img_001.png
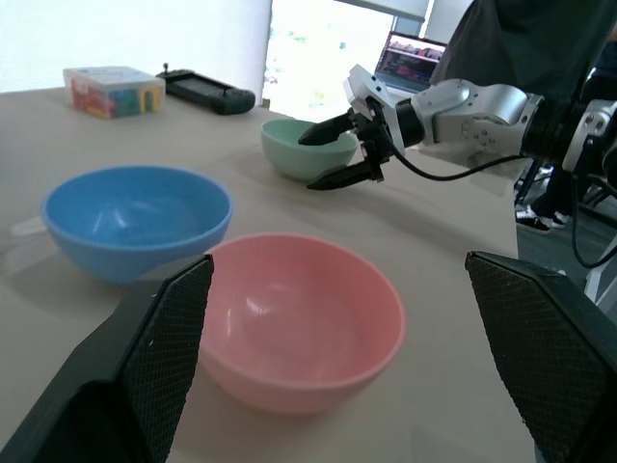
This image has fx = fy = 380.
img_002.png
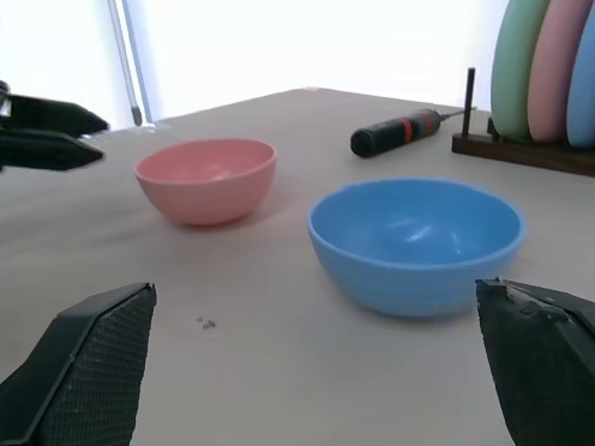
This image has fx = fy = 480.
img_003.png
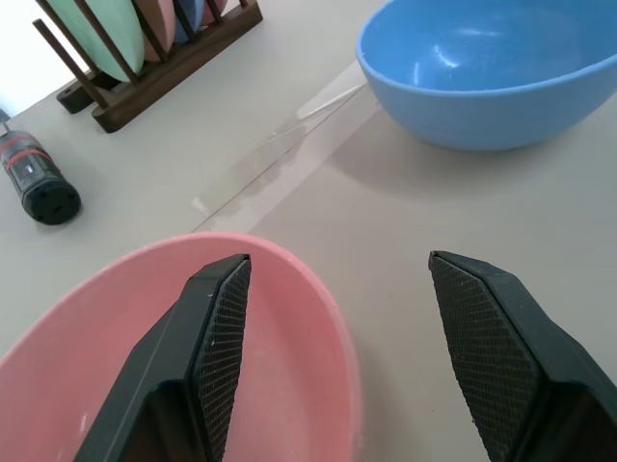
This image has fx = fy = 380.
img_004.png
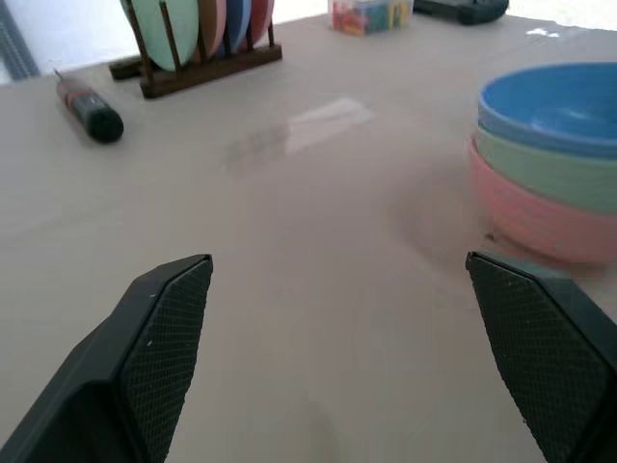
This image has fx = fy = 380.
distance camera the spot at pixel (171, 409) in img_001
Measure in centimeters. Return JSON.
{"value_cm": 7.2}

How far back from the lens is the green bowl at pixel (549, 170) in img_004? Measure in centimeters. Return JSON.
{"value_cm": 18.0}

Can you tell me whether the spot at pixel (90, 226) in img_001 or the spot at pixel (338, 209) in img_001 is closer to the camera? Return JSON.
{"value": "spot at pixel (90, 226) in img_001"}

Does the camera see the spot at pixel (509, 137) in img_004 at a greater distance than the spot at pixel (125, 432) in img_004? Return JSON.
{"value": true}

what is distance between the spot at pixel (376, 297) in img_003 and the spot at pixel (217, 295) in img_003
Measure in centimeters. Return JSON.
{"value_cm": 10.7}

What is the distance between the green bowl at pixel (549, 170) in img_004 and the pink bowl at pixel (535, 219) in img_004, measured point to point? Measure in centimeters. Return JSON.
{"value_cm": 2.7}

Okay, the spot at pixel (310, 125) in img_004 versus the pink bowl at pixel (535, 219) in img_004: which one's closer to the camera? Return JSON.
{"value": "pink bowl at pixel (535, 219) in img_004"}

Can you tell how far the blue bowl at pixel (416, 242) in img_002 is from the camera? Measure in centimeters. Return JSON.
{"value_cm": 34.6}

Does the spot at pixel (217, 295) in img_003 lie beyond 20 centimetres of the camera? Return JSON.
{"value": false}

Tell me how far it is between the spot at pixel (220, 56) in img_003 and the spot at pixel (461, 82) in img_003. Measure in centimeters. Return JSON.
{"value_cm": 27.7}

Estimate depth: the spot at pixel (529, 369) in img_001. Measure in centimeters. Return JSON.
{"value_cm": 7.5}

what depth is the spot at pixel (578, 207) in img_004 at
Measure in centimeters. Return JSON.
{"value_cm": 17.9}

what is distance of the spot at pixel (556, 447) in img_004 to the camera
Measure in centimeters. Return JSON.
{"value_cm": 6.8}

